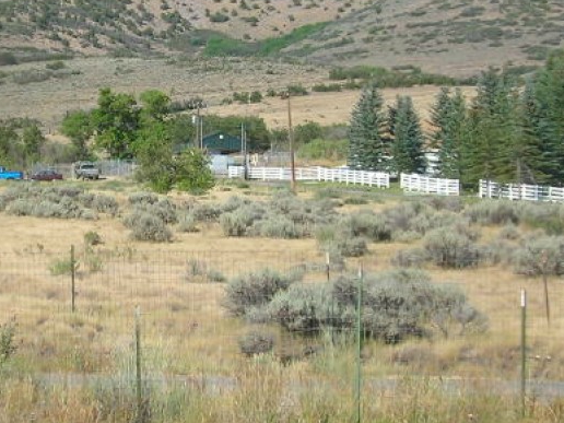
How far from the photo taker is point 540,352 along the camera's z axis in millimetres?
17548

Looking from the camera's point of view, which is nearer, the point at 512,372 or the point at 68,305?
the point at 512,372

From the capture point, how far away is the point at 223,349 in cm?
1707

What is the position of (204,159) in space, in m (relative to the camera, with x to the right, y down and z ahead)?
(-4.30, -2.91, 61.11)

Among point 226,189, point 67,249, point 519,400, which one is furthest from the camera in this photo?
point 226,189

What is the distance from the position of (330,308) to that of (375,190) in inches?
2099

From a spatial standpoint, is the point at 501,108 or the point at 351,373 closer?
the point at 351,373

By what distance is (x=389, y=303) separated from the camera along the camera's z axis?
19.6 m

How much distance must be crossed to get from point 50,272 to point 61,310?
6.48 meters

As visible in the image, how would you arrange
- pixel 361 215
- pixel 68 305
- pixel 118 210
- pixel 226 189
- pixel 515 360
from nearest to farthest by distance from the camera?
pixel 515 360 → pixel 68 305 → pixel 361 215 → pixel 118 210 → pixel 226 189

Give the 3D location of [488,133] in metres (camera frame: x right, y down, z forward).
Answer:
(12.46, -4.79, 68.90)

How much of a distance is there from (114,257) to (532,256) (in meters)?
10.9

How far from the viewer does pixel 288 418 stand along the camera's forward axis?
11.1 meters

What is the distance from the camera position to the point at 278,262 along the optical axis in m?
28.3

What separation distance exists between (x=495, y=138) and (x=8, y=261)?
44.5 m

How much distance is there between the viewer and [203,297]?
74.5 ft

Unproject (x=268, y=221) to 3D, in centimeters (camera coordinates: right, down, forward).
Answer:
(-51, 34, 3892)

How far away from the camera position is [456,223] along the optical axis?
39.7 m

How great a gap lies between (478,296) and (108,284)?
26.1 ft

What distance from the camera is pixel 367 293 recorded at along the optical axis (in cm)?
1919

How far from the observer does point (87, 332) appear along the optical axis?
18213mm

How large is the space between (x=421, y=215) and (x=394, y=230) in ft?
13.6

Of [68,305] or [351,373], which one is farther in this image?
[68,305]
